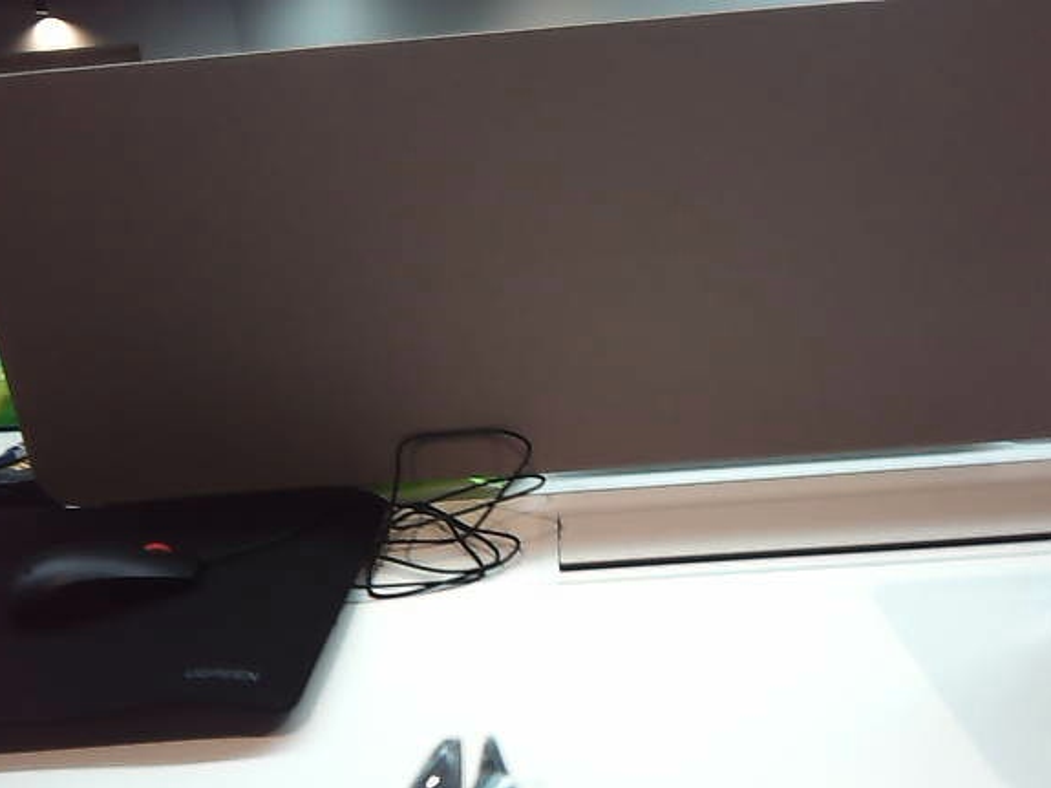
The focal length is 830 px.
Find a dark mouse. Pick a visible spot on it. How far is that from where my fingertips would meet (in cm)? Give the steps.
Where the fingertips would meet: at (468, 773), depth ≈ 9.5 cm
Dark mouse: at (77, 584), depth ≈ 49.0 cm
Forward = object depth − fingertip depth = 49.0 − 9.5 = 39.5 cm
Right of the fingertips ≈ -26.8 cm
Down from the fingertips ≈ 4.6 cm
Distance = √(forward² + right² + down²) = √(39.5² + (-26.8)² + 4.6²) = 48.0 cm
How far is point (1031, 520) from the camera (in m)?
0.570
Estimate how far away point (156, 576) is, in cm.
50.6
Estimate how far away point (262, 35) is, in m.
2.324
